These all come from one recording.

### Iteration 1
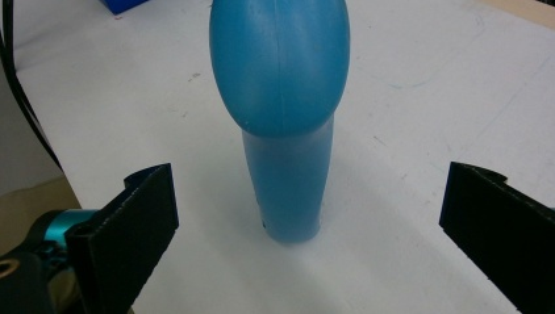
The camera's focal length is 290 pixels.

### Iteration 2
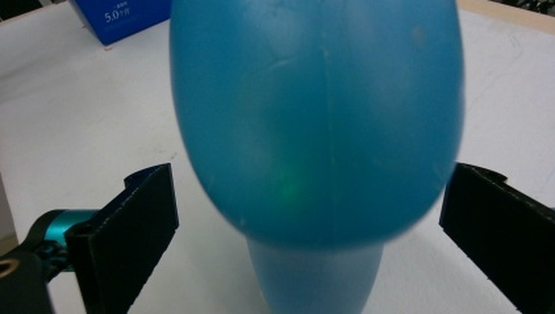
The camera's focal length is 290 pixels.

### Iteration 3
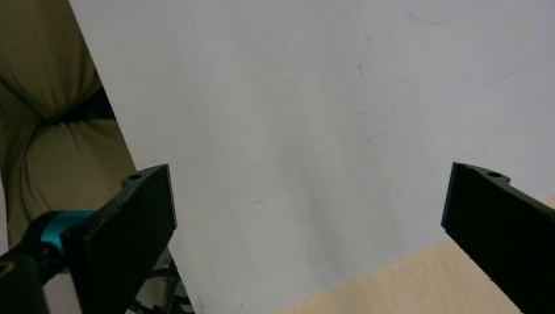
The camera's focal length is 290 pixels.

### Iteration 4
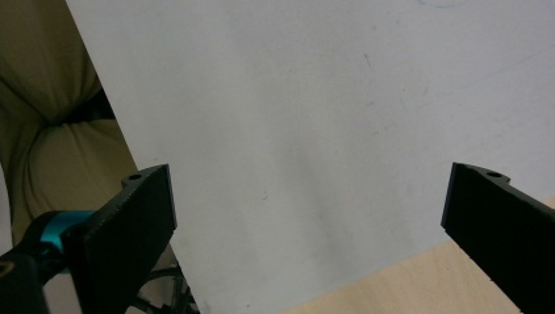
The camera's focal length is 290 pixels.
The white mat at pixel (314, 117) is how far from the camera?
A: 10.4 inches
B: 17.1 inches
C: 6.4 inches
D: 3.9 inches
A
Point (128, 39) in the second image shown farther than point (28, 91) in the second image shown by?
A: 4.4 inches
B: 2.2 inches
B
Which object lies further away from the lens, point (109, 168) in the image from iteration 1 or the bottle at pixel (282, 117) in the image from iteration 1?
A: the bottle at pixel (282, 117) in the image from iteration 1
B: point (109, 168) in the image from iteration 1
B
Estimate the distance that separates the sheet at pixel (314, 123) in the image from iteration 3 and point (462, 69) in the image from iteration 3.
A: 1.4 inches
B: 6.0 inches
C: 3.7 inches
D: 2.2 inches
B
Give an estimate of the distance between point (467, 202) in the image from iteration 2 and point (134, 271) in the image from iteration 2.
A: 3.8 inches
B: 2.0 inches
A
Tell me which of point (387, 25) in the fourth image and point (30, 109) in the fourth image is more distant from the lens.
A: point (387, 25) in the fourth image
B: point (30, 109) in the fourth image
B
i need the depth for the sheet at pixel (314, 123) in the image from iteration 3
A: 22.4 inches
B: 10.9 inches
B
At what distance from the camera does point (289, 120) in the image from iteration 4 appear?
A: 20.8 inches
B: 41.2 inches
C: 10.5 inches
C
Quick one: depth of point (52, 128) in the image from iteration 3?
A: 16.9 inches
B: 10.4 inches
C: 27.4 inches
A
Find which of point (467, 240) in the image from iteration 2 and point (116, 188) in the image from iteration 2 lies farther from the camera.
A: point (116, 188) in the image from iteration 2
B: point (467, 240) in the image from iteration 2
A
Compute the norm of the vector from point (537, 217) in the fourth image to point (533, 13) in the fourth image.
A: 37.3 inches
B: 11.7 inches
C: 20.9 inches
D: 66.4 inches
B
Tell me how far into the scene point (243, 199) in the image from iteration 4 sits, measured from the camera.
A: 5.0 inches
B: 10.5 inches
B
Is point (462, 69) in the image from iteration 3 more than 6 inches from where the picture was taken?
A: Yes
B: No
A
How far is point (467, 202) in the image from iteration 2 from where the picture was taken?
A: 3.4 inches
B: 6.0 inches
A
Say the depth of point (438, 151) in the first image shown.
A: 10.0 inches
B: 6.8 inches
A
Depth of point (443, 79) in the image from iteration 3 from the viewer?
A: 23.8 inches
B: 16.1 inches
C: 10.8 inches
C
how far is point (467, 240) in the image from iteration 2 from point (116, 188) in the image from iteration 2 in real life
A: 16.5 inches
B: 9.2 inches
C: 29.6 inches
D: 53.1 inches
B
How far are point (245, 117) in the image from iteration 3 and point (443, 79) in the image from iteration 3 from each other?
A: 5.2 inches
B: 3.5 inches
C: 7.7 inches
C
